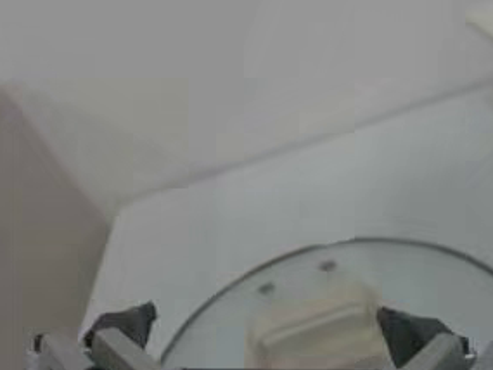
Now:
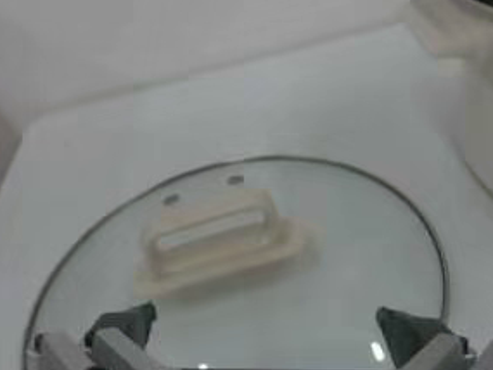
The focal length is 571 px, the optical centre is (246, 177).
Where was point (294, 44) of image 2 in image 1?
[369, 119]
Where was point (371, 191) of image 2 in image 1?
[468, 272]
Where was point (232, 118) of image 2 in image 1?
[316, 199]
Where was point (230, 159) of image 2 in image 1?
[322, 242]
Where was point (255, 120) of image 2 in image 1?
[339, 200]
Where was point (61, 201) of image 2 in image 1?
[157, 291]
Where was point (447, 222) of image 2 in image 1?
out of view
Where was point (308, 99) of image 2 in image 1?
[390, 176]
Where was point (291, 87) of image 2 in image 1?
[371, 164]
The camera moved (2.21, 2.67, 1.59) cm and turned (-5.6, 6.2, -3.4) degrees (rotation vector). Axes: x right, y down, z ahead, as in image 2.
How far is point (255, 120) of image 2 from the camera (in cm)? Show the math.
Same point in image 1: (339, 200)
Lens distortion: small
Corrected for the turn = (339, 200) rotated by (5.6, -6.2, 3.4) degrees = (277, 148)
Disparity in y = 148 − 120 = 28 px
Pixels from centre = 148 − 177 = -29 px
Depth = (focal length × move down − pixels from centre × move ahead) ÷ disparity = (571 × 2.67 − (-29) × 1.59) ÷ 28 = (1524.57 − (-46.11)) ÷ 28 = 1570.68 ÷ 28 = 56.1 cm
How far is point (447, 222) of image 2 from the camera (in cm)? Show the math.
Same point in image 1: out of view, so can't triangulate
Depth by eye ≈ 38.6 cm
